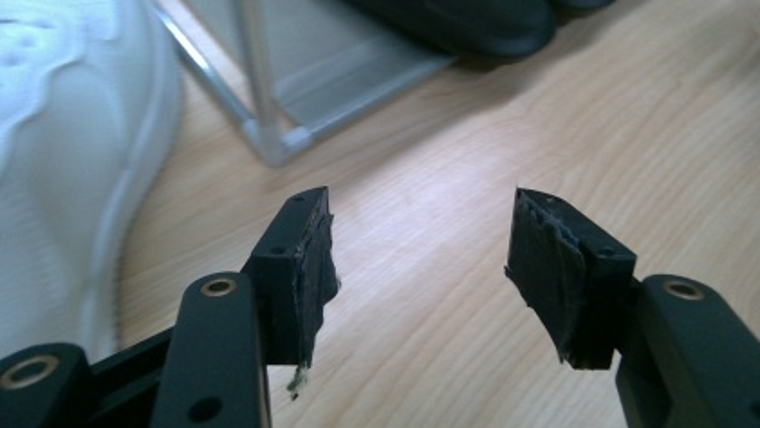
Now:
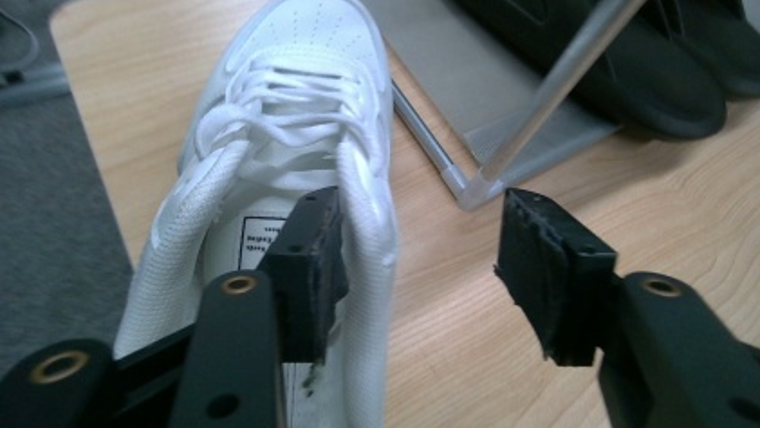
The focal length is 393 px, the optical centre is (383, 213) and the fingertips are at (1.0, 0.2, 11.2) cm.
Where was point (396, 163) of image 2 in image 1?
[190, 128]
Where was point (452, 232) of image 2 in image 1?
[256, 192]
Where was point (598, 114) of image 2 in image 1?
[428, 48]
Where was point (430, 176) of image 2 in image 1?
[234, 136]
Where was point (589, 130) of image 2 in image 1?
[418, 65]
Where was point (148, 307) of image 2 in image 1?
out of view
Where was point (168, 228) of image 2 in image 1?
out of view
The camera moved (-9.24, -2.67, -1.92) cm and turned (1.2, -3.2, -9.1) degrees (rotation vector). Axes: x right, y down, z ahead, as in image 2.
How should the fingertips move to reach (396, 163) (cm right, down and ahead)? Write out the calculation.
In image 1: (190, 128)
Lens distortion: small
With the camera's turn undone = (190, 128) rotated by (-1.2, 3.2, 9.1) degrees = (232, 112)
Shift in x = 232 − 396 = -164 px
Pixels from centre = 232 − 383 = -151 px
Depth = (focal length × move right − pixels from centre × move ahead) ÷ shift = (393 × (-9.24) − (-151) × (-1.92)) ÷ (-164) = (-3631.32 − 289.92) ÷ (-164) = -3921.24 ÷ (-164) = 23.9 cm
Right of the camera = (x − centre x) × depth ÷ focal length = (396 − 383) × 23.9 ÷ 393 = 0.8 cm
Down from the camera = (y − centre y) × depth ÷ focal length = (163 − 213) × 23.9 ÷ 393 = -3.0 cm
From the fingertips = (right, down, depth) − fingertips = (0.8, -3.0, 23.9) − (1.0, 0.2, 11.2) = (-0.2, -3.2, 12.7) cm
Would closing now pinch that exact spot? no
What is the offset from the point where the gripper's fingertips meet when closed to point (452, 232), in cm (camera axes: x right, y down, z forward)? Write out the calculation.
In image 1: (256, 192)
Lens distortion: small
With the camera's turn undone = (256, 192) rotated by (-1.2, 3.2, 9.1) degrees = (284, 183)
Shift in x = 284 − 452 = -168 px
Pixels from centre = 284 − 383 = -99 px
Depth = (focal length × move right − pixels from centre × move ahead) ÷ shift = (393 × (-9.24) − (-99) × (-1.92)) ÷ (-168) = (-3631.32 − 190.08) ÷ (-168) = -3821.4 ÷ (-168) = 22.7 cm
Right of the camera = (x − centre x) × depth ÷ focal length = (452 − 383) × 22.7 ÷ 393 = 4.0 cm
Down from the camera = (y − centre y) × depth ÷ focal length = (232 − 213) × 22.7 ÷ 393 = 1.1 cm
From the fingertips = (right, down, depth) − fingertips = (4.0, 1.1, 22.7) − (1.0, 0.2, 11.2) = (3.0, 0.9, 11.5) cm
Would closing now pinch that exact spot? no
